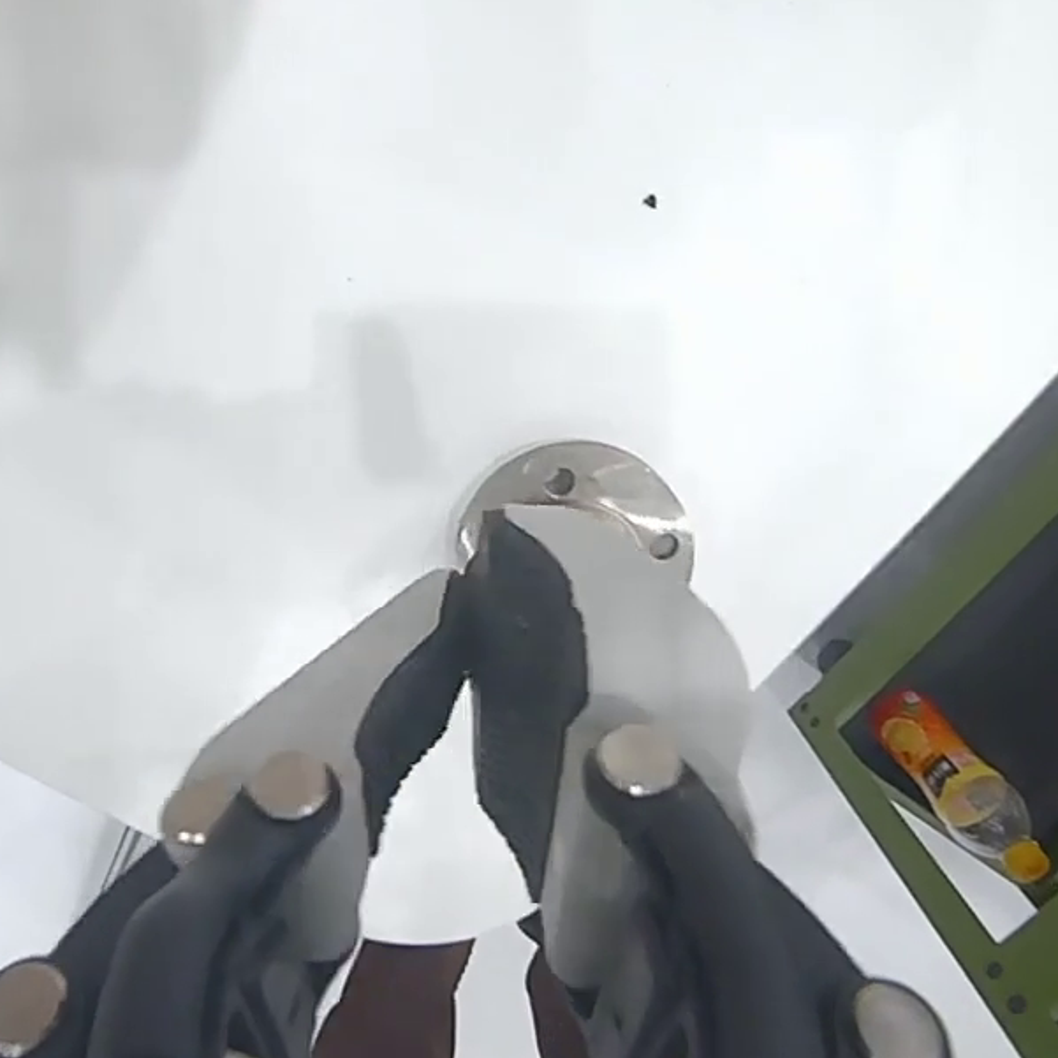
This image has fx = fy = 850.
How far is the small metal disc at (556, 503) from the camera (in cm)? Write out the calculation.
Physical size ≈ 5.1 cm
Edge pixels: (466, 499), (684, 511)
Size in the image = sqrt((684 - 466)^2 + (511 - 499)^2) = 218 px
Depth = focal length * physical size / size in the image = 850 * 5.1 / 218 = 19.9 cm
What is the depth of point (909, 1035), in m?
0.066
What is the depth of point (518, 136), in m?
0.169
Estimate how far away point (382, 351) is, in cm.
18.7
